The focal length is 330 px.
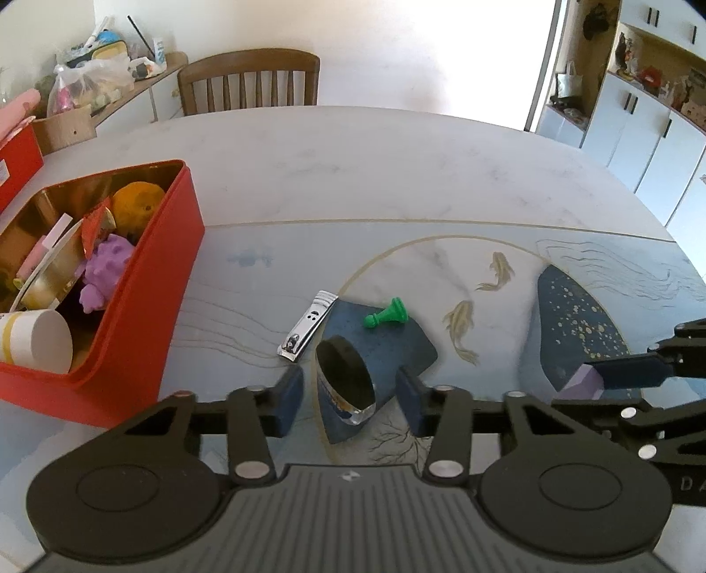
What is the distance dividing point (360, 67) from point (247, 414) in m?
1.164

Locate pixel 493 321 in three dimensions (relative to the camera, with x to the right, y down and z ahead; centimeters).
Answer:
(10.0, 2.0, 21.2)

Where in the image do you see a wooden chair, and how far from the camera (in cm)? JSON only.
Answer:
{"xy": [250, 61], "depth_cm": 81.5}

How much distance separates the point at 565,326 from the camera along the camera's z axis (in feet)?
0.692

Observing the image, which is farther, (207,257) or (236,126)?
(236,126)

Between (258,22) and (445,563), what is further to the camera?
(258,22)

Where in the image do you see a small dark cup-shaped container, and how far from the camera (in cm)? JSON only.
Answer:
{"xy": [347, 378], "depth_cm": 13.1}

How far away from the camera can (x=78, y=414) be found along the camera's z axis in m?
0.128

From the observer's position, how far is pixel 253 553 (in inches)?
1.43

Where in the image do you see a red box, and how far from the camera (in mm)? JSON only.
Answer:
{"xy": [146, 282], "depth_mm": 157}

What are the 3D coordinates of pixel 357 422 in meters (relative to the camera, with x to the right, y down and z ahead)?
(0.004, 0.061, 0.148)

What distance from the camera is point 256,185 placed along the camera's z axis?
0.304 m

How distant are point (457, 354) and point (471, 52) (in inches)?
46.84

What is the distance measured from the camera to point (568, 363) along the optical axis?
0.190 m

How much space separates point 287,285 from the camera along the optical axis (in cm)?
22.3

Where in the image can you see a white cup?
(37,339)

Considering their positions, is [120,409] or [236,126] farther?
[236,126]

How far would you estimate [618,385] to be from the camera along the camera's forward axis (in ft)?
0.428

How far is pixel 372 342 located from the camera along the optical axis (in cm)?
19.7

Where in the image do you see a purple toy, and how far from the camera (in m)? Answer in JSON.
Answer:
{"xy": [103, 273], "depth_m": 0.155}

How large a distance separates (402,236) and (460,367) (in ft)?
0.396

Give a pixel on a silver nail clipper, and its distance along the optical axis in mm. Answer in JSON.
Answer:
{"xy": [307, 326], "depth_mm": 194}

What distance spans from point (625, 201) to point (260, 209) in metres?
0.533
